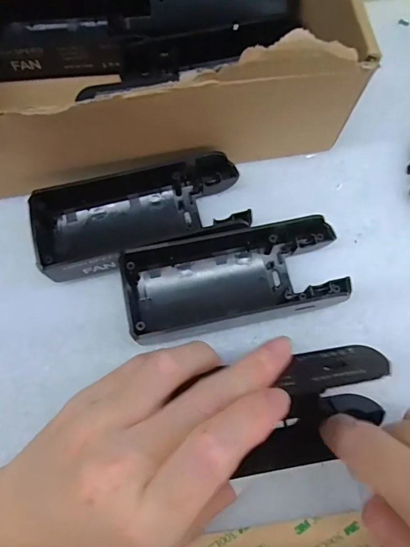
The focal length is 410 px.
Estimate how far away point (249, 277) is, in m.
0.193
